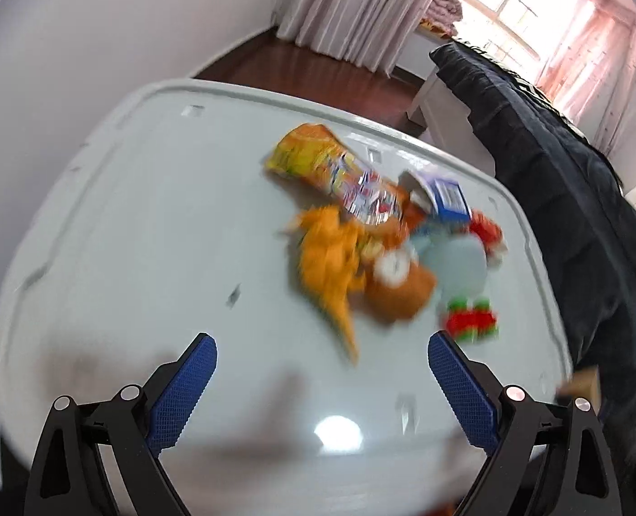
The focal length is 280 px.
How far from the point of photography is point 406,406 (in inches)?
7.06

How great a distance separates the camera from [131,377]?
131 mm

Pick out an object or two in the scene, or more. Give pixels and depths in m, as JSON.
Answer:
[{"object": "orange dinosaur toy", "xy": [331, 262], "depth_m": 0.189}, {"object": "red toy car", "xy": [471, 323], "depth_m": 0.222}, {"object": "snack bag", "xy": [331, 172], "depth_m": 0.224}]

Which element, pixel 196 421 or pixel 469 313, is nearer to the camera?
pixel 196 421

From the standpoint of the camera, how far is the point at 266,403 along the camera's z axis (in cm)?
15.4

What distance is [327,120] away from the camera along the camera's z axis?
335mm

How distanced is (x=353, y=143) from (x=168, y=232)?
24.0 centimetres

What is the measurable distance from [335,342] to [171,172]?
0.659 ft

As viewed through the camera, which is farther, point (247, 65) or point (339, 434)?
point (247, 65)

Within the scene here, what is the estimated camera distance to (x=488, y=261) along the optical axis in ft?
0.908

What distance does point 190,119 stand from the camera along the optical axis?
0.845 ft

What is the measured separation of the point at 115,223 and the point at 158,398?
6.84 inches

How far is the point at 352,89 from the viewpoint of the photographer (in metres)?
1.319

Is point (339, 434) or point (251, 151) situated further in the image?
point (251, 151)

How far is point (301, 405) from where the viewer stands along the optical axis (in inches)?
6.31

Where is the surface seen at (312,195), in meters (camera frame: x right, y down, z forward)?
(-0.005, -0.059, 0.257)

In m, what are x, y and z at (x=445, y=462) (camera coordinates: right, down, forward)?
(0.101, 0.163, 0.160)

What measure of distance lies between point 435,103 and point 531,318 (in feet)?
3.591
